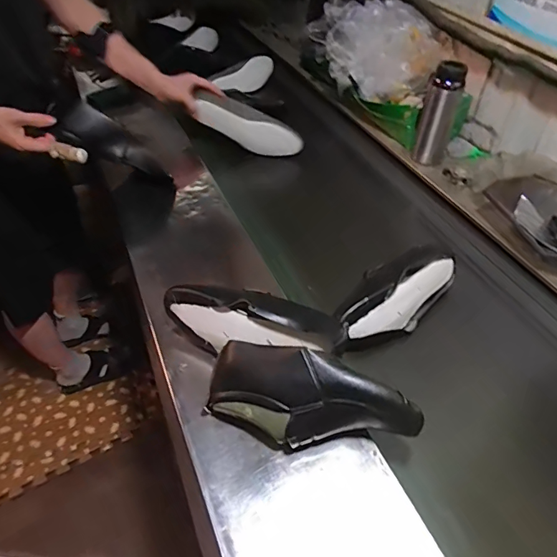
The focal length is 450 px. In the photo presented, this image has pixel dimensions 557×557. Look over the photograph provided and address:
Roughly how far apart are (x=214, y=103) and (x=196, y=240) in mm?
377

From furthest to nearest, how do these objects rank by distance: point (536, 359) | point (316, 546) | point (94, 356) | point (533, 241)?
point (94, 356)
point (533, 241)
point (536, 359)
point (316, 546)

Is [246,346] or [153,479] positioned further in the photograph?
[153,479]

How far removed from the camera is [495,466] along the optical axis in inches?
29.78

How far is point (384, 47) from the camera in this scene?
3.914 feet

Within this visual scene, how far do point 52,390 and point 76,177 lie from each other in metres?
0.716

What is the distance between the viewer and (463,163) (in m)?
1.153

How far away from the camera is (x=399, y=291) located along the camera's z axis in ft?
2.419

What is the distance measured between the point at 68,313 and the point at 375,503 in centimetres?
134.8

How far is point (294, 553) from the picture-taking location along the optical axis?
0.504m

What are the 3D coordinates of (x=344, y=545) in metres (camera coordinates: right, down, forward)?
(0.076, 0.306, 0.514)

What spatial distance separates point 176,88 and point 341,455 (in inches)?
36.95

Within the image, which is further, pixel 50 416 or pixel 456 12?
pixel 50 416

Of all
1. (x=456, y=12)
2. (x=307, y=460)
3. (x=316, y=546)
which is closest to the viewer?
(x=316, y=546)

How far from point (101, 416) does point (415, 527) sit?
1185 mm

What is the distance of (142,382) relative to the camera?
1.543 m

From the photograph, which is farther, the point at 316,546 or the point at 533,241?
the point at 533,241

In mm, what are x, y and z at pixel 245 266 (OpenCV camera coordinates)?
(-76, -27, 1037)

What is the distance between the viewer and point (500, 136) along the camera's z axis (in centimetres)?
113.3

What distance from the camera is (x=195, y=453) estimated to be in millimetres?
566

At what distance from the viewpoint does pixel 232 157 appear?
1.194 meters

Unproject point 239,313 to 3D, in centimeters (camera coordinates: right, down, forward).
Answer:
(-5.6, 5.0, 64.1)

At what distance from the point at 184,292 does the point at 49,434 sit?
102.4cm
